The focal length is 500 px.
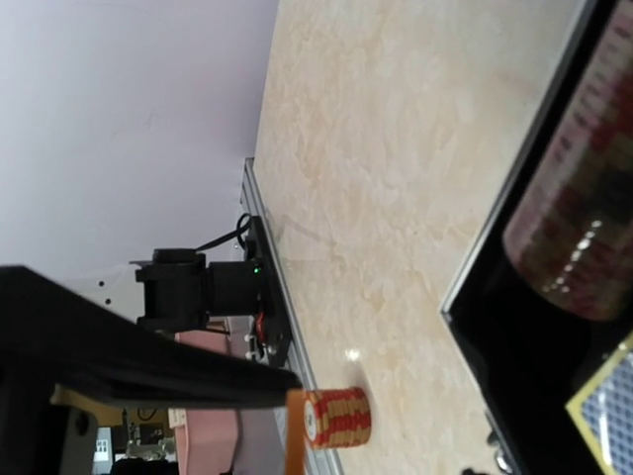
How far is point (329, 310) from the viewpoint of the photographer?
0.385m

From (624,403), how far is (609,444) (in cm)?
1.2

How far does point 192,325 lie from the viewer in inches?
19.78

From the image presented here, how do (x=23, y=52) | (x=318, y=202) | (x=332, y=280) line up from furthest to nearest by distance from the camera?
(x=23, y=52) → (x=318, y=202) → (x=332, y=280)

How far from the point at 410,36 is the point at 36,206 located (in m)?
0.618

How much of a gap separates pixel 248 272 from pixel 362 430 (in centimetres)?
27.2

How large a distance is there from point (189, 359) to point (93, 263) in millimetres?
750

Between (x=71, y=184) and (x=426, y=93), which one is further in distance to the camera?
(x=71, y=184)

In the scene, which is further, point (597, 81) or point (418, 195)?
point (418, 195)

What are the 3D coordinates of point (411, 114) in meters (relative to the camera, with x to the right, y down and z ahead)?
(0.053, -0.066, 0.262)

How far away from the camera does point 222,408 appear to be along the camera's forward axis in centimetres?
13.8

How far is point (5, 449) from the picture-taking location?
11.1 centimetres

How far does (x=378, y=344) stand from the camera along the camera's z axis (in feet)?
0.991

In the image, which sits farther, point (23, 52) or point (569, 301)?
point (23, 52)

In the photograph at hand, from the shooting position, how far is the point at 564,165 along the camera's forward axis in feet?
0.347

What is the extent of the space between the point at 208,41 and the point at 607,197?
22.42 inches

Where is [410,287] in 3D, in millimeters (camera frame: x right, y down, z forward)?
(53, 26, 265)

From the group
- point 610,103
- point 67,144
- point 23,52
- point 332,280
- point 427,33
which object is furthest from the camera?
point 67,144

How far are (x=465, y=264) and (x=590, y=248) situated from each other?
0.195 feet

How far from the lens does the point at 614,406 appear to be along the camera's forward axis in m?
0.111

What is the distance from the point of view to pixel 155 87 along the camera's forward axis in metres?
0.607

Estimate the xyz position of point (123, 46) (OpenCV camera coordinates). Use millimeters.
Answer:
(-225, -229, 559)

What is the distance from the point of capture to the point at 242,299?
54.4 centimetres
